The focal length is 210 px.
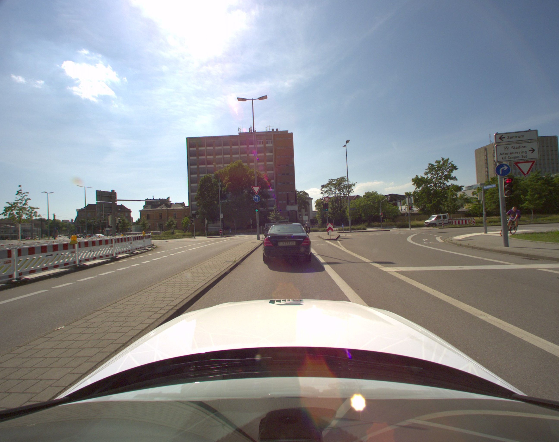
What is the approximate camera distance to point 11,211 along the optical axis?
17.7 metres

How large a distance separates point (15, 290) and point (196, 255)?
5.67m

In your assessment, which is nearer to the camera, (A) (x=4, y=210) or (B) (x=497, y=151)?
(B) (x=497, y=151)

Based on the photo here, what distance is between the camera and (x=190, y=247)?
16.0 m

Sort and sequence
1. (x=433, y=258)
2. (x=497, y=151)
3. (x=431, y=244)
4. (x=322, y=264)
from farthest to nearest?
1. (x=431, y=244)
2. (x=497, y=151)
3. (x=433, y=258)
4. (x=322, y=264)

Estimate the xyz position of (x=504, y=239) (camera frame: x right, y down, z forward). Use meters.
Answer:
(12.38, 1.11, 11.70)

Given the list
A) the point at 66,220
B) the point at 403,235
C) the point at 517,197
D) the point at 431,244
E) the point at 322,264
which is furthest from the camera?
the point at 66,220

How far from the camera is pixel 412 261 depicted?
24.9 feet

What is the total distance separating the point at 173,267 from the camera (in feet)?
25.0

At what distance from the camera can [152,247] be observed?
17.0m

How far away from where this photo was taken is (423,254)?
29.8 ft

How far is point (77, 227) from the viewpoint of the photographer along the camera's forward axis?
47119 millimetres

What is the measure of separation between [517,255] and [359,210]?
137 ft

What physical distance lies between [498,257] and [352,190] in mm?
67289

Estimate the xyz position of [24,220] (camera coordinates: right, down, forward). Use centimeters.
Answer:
(-2237, 7, 1811)

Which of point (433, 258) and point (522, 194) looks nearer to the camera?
point (433, 258)

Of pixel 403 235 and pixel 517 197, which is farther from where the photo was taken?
pixel 517 197

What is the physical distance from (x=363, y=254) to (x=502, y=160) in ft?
25.2

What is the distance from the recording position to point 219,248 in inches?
531

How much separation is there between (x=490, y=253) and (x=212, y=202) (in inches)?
2119

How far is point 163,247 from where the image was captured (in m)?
17.5

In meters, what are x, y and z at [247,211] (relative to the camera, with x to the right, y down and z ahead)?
(-9.57, -2.27, 55.82)

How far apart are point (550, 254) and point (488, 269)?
3.94 meters
